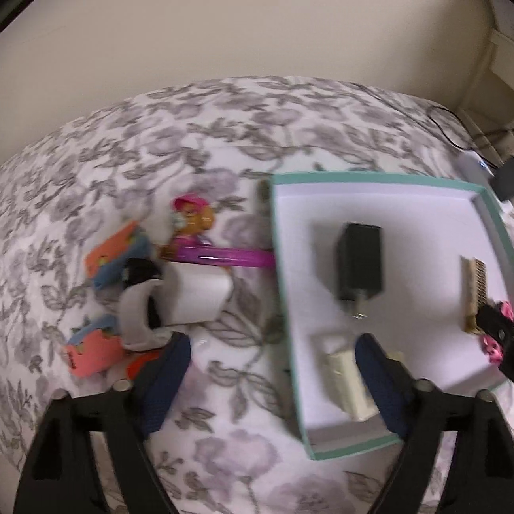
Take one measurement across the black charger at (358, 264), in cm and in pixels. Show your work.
Real size ≈ 6.9 cm
Endpoints: (358, 223), (360, 318)
Size in the image = √((360 - 358)² + (318 - 223)²) = 95 px
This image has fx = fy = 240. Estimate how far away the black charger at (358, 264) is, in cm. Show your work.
Depth = focal length × real size / size in the image = 240 × 6.9 / 95 = 17.4 cm
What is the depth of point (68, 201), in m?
0.238
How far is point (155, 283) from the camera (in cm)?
15.3
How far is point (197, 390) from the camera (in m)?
0.167
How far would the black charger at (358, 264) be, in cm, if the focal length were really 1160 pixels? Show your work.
Depth = focal length × real size / size in the image = 1160 × 6.9 / 95 = 84.3 cm
